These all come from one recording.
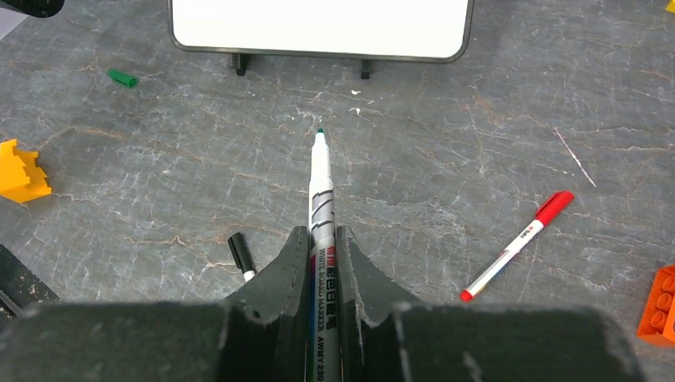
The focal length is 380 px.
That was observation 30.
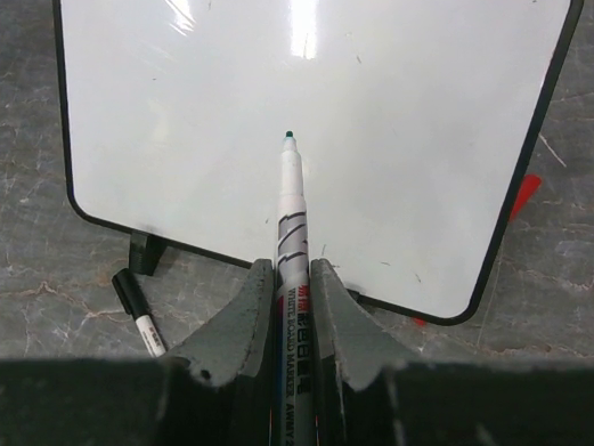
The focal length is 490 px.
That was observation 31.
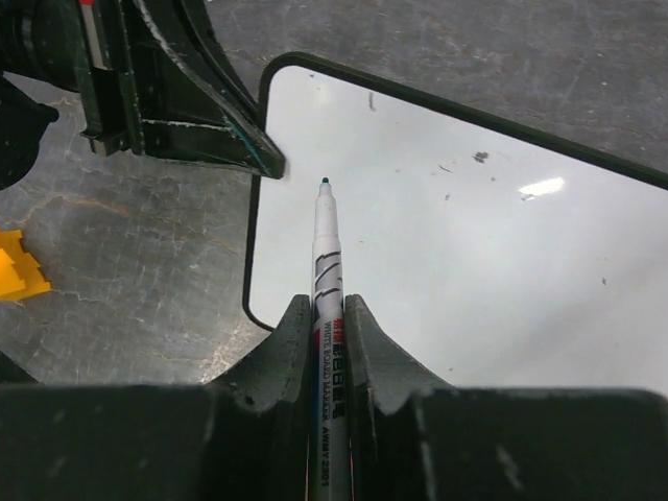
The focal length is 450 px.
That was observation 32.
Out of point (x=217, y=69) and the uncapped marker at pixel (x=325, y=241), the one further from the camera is point (x=217, y=69).
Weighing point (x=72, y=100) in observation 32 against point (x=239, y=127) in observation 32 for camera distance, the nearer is point (x=239, y=127) in observation 32.
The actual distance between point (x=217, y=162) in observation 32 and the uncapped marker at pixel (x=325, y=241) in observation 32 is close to 12.5 cm.
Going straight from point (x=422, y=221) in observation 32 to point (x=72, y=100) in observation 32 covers 37.0 cm.
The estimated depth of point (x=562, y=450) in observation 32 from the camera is 3.0 cm.
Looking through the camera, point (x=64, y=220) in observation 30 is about 39.8 cm away.
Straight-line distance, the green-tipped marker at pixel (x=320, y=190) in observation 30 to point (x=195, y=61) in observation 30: 39.8 cm.
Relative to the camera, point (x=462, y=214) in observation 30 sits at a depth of 35.8 cm.
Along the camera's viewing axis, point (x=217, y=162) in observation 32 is 25.0 cm out.
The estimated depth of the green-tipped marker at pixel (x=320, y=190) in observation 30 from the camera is 15.1 cm.
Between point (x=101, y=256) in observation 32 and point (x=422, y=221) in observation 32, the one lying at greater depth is point (x=101, y=256) in observation 32.
